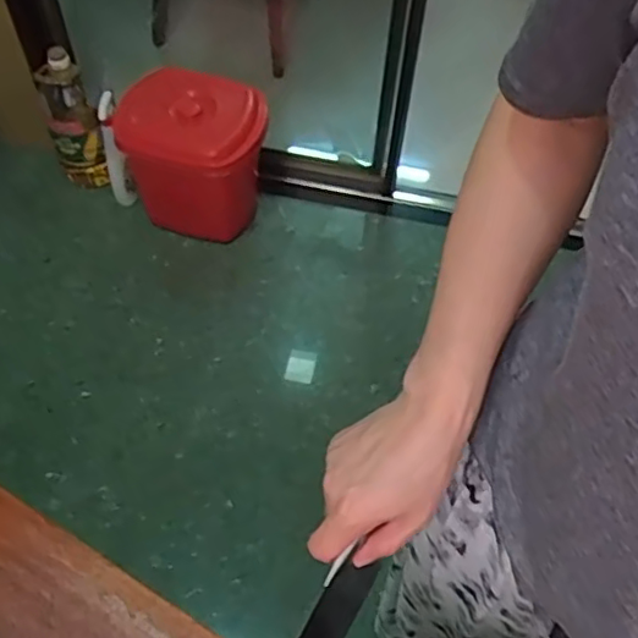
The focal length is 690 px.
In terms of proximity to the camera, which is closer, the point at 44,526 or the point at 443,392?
the point at 443,392

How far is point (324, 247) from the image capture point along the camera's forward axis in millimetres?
1871

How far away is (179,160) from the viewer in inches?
60.78

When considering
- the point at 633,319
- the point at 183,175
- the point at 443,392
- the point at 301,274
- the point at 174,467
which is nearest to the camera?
the point at 633,319

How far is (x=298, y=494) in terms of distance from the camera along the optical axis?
4.619ft

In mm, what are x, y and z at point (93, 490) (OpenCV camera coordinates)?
(-457, 348, 1374)

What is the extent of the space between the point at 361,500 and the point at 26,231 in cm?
156.6

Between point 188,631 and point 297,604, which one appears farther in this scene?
point 297,604

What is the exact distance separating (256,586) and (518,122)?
1088mm

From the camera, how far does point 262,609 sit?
1.271 meters

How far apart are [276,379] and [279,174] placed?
0.629 m

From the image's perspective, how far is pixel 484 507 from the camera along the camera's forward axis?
0.520 metres

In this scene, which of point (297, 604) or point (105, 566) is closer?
point (105, 566)

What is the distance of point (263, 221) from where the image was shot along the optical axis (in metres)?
1.872

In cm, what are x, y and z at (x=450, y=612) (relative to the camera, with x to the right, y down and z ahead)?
(12.9, 28.9, 66.0)

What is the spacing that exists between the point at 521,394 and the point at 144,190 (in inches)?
52.25

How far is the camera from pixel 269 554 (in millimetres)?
1325

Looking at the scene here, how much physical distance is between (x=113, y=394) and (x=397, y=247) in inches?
32.75

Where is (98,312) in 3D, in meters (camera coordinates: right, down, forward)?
(-0.516, -0.014, 1.623)

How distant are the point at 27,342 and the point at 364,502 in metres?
1.310

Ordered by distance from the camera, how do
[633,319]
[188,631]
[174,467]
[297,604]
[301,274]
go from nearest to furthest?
[633,319]
[188,631]
[297,604]
[174,467]
[301,274]

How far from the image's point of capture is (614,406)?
29.6cm

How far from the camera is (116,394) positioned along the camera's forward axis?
1520 mm
